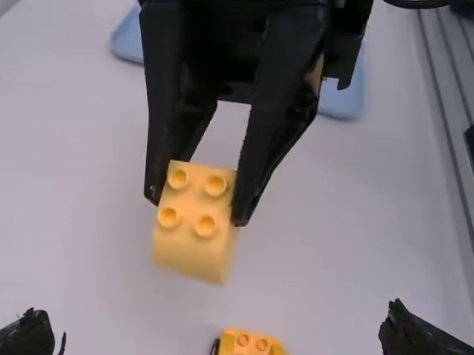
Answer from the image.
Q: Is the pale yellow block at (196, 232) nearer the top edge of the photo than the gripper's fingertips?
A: Yes.
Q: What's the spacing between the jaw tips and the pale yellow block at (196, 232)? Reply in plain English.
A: About 5 cm from the pale yellow block at (196, 232).
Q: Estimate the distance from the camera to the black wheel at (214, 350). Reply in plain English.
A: The camera is 28 cm from the black wheel at (214, 350).
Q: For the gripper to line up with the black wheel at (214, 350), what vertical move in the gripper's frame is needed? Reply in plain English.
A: That's 15 cm down, gripper frame.
